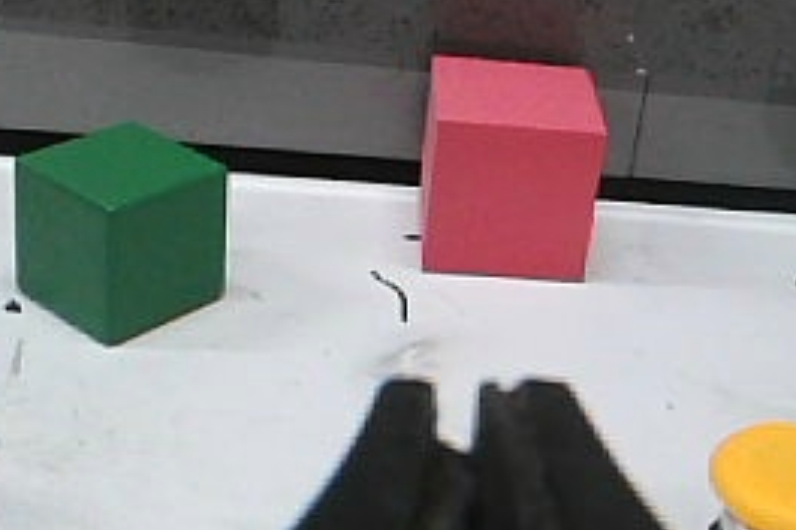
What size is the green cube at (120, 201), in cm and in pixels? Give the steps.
Physical size: about 7.2 cm
Edge pixels: (120, 124), (120, 341)
Size in pixels = 341 - 124 = 217 px
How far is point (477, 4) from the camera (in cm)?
55.5
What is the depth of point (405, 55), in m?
0.565
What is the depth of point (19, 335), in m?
0.458
